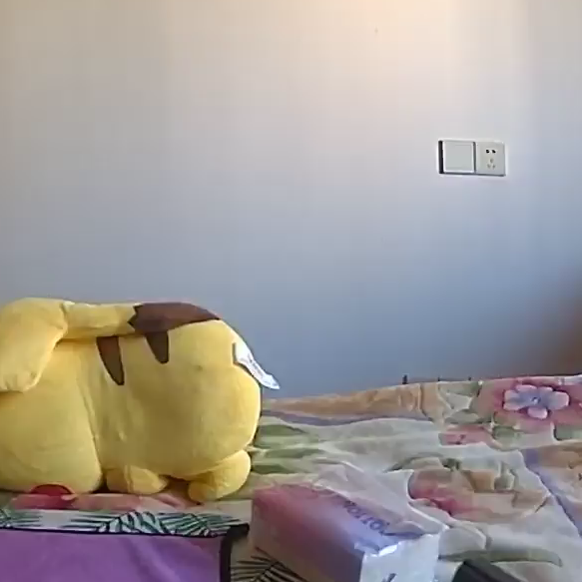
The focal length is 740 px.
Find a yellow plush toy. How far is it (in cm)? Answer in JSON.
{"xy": [54, 393], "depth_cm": 80.8}
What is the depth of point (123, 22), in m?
1.641
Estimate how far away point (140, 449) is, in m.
0.815
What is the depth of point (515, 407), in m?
1.000
